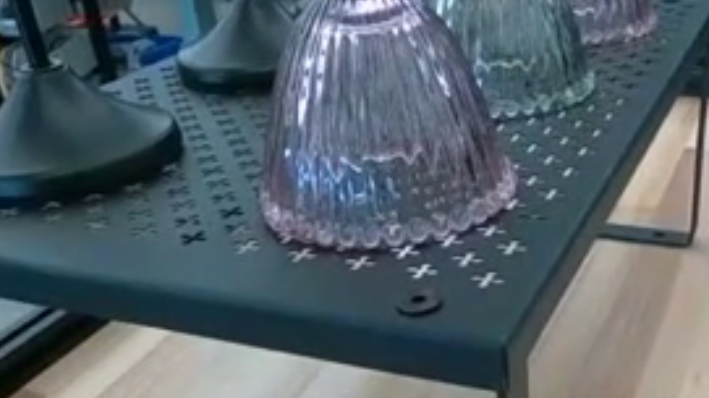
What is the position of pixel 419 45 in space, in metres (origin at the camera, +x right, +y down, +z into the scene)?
(0.016, -0.035, 0.204)

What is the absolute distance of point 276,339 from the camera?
19.0cm

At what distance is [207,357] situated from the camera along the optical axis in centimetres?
41.7

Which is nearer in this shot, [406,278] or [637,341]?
[406,278]

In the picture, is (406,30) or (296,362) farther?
(296,362)

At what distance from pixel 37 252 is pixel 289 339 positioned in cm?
7.7

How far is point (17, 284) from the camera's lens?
0.227 m

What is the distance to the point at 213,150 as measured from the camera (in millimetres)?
283

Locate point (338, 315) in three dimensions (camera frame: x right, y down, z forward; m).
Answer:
(-0.003, 0.025, 0.179)

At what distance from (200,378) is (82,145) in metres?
0.171

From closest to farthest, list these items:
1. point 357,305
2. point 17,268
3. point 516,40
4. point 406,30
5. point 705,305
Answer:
point 357,305, point 406,30, point 17,268, point 516,40, point 705,305

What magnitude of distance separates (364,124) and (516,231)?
0.044 metres

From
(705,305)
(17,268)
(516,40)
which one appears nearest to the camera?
(17,268)

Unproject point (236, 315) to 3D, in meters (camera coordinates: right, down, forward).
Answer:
(-0.025, 0.026, 0.193)

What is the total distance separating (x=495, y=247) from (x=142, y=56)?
10.828 feet

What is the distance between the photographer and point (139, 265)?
0.698ft

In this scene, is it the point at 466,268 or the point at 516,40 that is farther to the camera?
the point at 516,40

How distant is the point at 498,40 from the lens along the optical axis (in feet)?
0.908

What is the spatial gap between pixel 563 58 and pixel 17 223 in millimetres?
172

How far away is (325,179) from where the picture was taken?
203mm

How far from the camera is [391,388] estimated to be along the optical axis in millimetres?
374

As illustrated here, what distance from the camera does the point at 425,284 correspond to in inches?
7.30

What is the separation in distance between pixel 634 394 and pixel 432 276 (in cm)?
19.9
